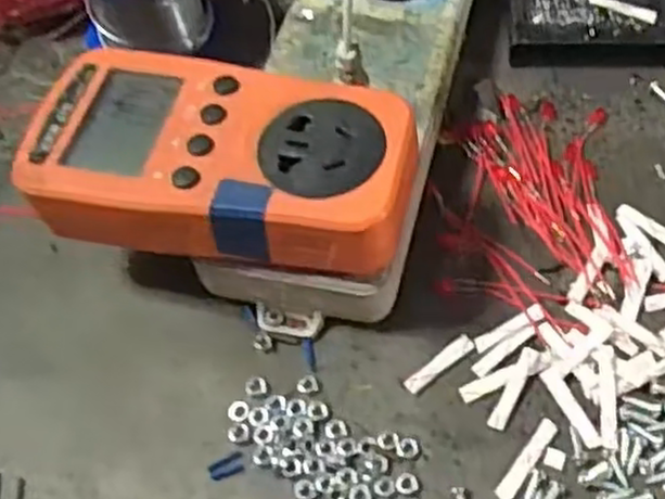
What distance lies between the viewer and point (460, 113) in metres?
0.36

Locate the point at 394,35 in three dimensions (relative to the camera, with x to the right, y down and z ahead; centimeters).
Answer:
(2.7, -9.2, 34.3)

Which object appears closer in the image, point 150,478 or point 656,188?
point 150,478

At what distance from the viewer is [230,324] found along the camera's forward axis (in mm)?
314

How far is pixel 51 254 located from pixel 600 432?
0.22 meters

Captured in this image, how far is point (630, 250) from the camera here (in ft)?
1.01

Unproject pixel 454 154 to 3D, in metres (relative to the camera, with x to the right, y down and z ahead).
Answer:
(0.052, -0.041, 0.343)

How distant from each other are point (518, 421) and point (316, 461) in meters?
0.07

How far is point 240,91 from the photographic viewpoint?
28.7 centimetres

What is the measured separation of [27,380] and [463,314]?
0.528 feet

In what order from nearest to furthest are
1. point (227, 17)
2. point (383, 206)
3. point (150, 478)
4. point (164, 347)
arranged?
point (383, 206) < point (150, 478) < point (164, 347) < point (227, 17)

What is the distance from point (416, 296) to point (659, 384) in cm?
9.5

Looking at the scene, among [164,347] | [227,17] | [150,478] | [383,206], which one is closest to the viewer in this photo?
[383,206]

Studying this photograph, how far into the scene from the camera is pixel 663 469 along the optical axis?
0.867 ft

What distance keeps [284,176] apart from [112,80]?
7.6 centimetres

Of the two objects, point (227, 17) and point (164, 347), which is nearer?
point (164, 347)

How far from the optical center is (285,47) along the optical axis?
346 millimetres

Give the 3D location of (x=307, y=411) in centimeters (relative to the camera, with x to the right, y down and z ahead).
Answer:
(-0.8, 5.6, 29.0)

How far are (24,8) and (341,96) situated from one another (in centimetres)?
19.7

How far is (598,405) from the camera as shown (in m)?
0.28

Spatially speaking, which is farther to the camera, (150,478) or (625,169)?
(625,169)

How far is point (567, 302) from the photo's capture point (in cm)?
30.0

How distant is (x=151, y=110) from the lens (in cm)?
29.1
